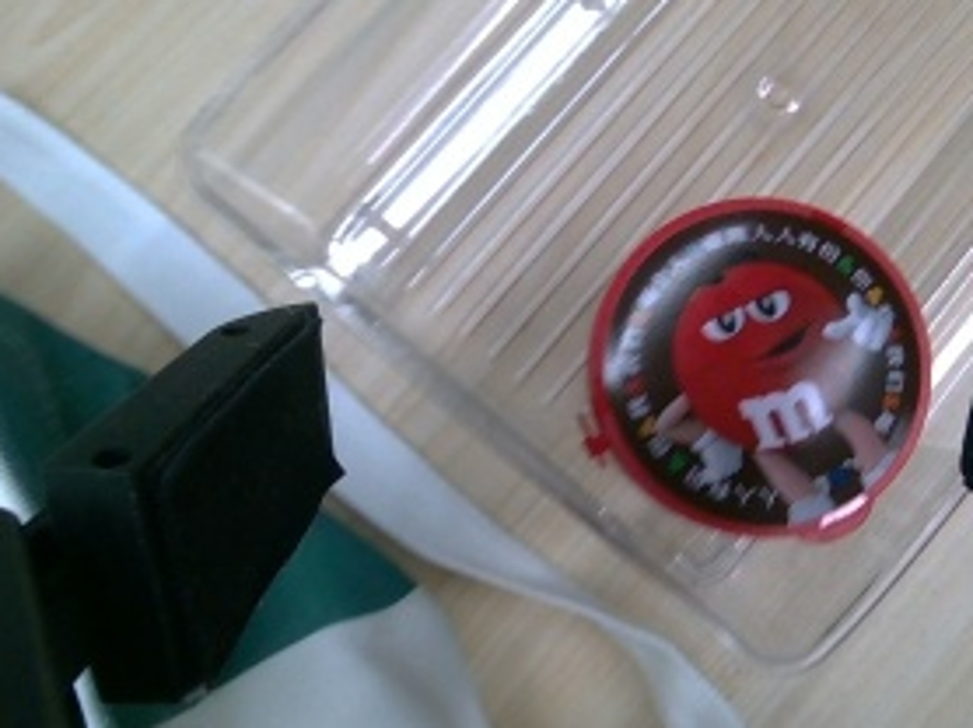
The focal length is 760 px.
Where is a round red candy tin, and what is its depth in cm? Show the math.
Position in the image: (757, 348)
Opposite edges: (593, 358), (925, 375)
Apparent span = √((925 - 593)² + (375 - 358)²) = 332 px
True span ≈ 6.3 cm
Distance from the camera = focal length × true span / apparent span = 760 × 6.3 / 332 = 14.4 cm
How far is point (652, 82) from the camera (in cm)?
23.2
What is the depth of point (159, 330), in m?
0.220
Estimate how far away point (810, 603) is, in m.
0.217
